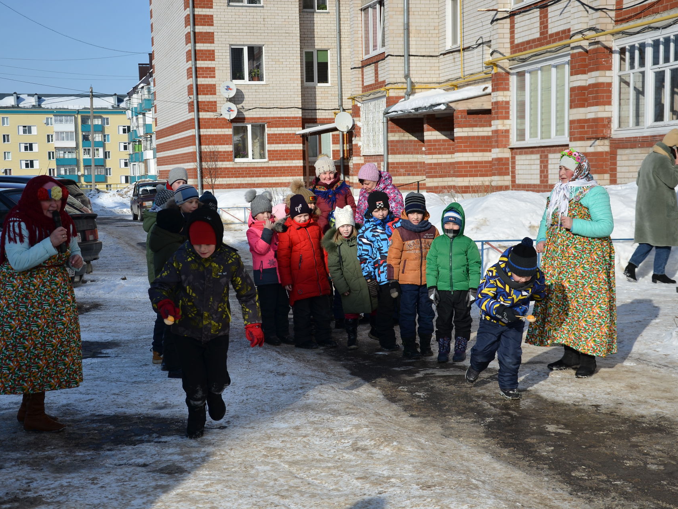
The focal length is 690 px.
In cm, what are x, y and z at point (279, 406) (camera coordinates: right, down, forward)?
(-48, 121, 551)

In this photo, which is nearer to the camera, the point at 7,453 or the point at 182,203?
the point at 7,453

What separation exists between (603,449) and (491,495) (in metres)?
1.21

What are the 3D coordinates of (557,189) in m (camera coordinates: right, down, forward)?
(1.98, -0.59, 6.32)

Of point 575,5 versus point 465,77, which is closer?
point 575,5

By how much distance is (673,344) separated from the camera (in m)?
7.27

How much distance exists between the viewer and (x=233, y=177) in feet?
102

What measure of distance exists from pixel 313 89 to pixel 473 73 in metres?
12.2

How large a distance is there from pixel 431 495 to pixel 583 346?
2.89 metres

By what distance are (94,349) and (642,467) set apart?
5609mm

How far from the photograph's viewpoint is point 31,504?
3722 millimetres

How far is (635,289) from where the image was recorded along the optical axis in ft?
33.5

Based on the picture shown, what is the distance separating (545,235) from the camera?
662cm

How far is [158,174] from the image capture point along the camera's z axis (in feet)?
123

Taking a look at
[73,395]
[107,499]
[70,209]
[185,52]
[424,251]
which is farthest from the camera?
[185,52]

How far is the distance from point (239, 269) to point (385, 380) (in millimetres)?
2117

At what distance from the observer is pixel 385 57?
2367cm

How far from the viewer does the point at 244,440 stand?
15.6ft

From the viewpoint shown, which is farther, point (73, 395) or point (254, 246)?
point (254, 246)

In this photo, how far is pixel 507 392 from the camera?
577cm

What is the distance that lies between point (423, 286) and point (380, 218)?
95 centimetres

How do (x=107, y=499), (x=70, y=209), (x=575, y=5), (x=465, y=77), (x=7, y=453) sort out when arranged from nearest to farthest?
1. (x=107, y=499)
2. (x=7, y=453)
3. (x=70, y=209)
4. (x=575, y=5)
5. (x=465, y=77)

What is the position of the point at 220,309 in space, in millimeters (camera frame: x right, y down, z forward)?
(-830, 389, 4842)
